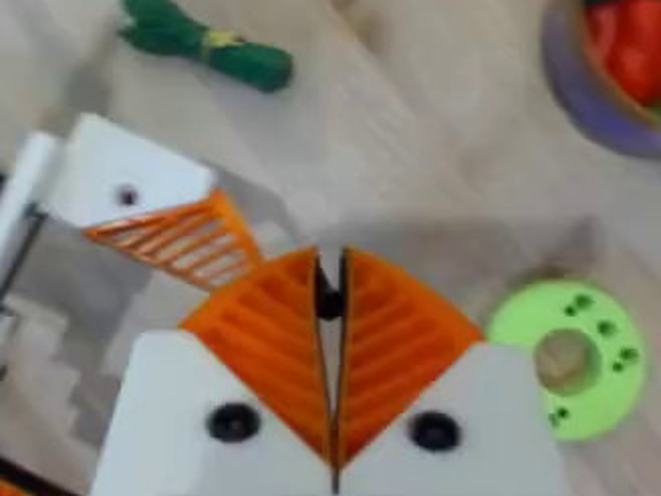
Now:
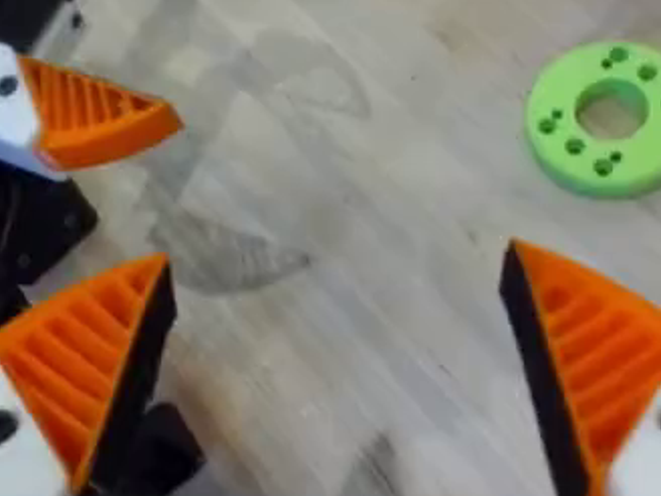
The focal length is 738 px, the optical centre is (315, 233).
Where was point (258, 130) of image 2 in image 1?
[189, 293]
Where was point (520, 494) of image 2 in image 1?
out of view
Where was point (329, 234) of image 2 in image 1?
hidden
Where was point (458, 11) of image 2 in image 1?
[423, 189]
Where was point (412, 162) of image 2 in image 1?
hidden
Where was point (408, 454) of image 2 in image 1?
out of view
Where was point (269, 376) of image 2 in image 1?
out of view
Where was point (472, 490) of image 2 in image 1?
out of view
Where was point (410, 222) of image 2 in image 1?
hidden
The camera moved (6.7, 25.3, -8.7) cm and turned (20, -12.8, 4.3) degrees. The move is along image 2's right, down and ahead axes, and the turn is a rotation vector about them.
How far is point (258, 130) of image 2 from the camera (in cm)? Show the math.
Match in image 1: (189, 293)
Lens distortion: small
Corrected for the turn = (189, 293) rotated by (-20, 12.8, -4.3) degrees = (368, 574)
Disparity in y = 574 − 130 = 444 px
Pixels from centre = 574 − 233 = 341 px
Depth = (focal length × move down − pixels from centre × move ahead) ÷ disparity = (738 × 25.3 − 341 × (-8.7)) ÷ 444 = (18671.4 − (-2966.7)) ÷ 444 = 21638.1 ÷ 444 = 48.7 cm
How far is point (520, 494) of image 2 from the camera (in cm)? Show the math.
Match in image 1: out of view, so can't triangulate
Depth ≈ 37.4 cm
